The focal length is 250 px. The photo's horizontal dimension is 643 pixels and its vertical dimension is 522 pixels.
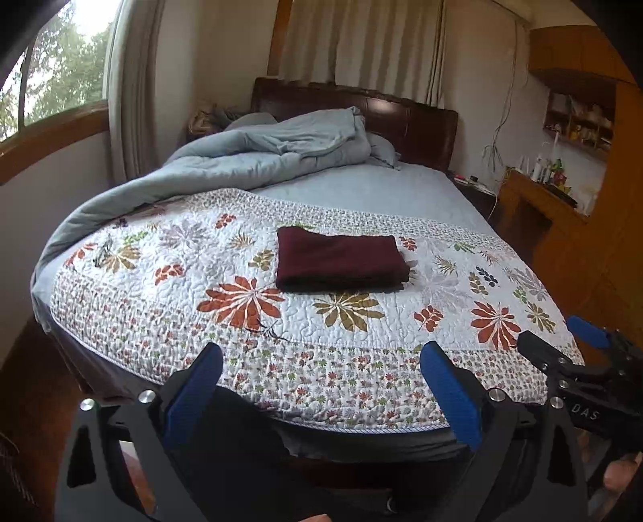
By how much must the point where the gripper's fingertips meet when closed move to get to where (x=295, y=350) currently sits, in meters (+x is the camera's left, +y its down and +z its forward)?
(0.050, 0.114, 0.339)

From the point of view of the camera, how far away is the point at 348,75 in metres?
1.579

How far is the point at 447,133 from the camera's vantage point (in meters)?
1.695

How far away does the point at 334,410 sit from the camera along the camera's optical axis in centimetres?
39.7

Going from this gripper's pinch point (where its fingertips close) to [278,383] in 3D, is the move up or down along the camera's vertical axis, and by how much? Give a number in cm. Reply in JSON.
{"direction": "down", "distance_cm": 16.3}

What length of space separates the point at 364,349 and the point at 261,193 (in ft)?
2.598

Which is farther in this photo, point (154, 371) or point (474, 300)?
point (474, 300)

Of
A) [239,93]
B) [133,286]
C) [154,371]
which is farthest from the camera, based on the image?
[239,93]

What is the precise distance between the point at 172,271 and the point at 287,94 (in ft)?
6.446

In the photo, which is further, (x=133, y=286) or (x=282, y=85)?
(x=282, y=85)

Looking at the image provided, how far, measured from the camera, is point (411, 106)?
1.640m

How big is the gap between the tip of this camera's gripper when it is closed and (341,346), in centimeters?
37.6

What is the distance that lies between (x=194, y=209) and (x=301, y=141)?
0.744m

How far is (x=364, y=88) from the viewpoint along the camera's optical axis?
1.633m

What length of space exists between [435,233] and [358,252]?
0.414 m

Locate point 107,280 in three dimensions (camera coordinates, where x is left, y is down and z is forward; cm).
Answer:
(57.8, 1.6, 48.8)

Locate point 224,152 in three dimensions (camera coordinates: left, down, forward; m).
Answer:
(0.506, -0.643, 1.117)

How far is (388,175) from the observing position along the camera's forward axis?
55.66 inches

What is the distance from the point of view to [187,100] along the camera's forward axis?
1574mm

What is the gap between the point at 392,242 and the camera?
741 mm

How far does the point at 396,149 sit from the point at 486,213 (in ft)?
3.236

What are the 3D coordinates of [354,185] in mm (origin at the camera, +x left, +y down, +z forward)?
(-167, -450, 1189)

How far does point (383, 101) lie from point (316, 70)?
0.646 metres

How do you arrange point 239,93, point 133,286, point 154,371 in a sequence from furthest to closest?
point 239,93, point 133,286, point 154,371

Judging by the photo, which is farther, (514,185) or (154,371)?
(514,185)

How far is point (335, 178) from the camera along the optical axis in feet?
4.081

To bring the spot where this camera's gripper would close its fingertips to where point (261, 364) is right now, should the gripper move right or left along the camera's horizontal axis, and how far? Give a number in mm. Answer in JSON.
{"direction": "left", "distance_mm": 113}
